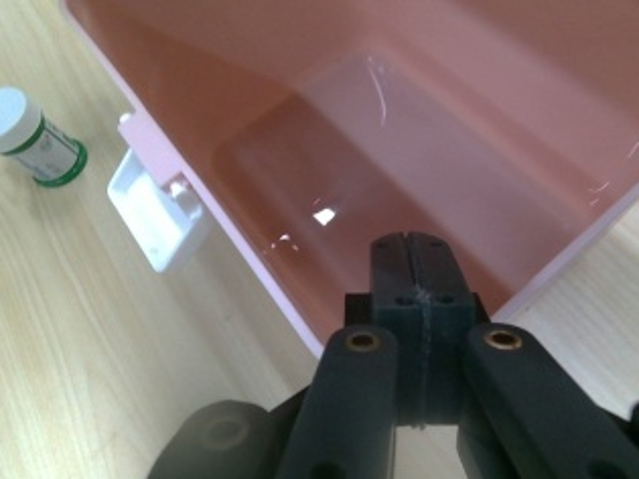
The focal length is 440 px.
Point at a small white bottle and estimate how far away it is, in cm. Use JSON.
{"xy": [7, 126], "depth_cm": 25.5}
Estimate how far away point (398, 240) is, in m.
0.117
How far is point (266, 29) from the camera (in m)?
0.256
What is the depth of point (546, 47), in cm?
21.0
